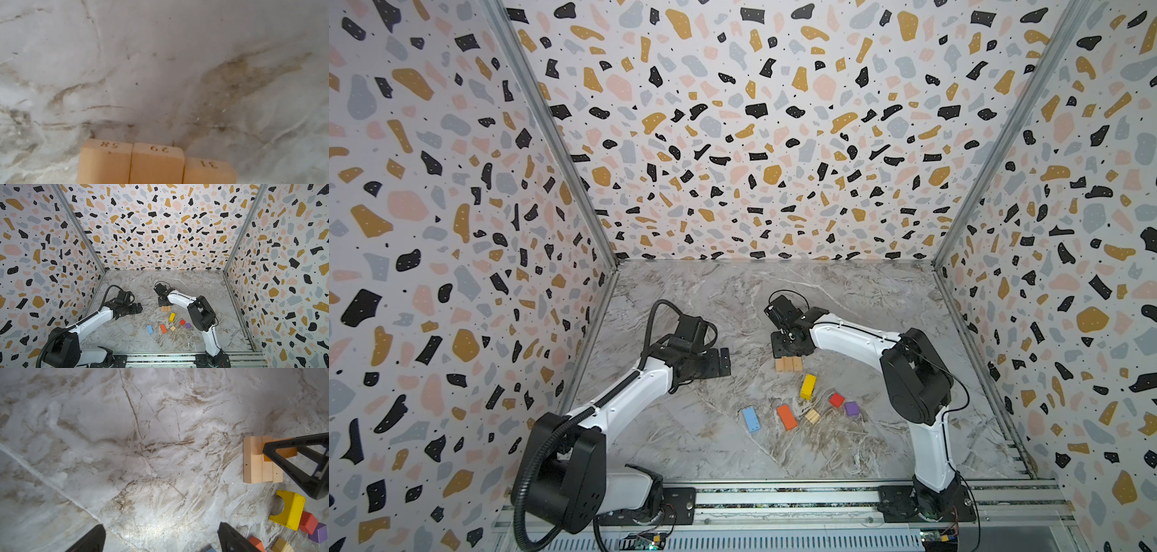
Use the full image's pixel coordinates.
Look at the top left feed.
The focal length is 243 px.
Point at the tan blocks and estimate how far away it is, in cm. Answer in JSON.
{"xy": [156, 169], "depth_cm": 11.2}
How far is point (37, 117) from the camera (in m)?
0.127
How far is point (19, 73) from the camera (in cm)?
12.6
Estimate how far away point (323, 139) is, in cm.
12.5
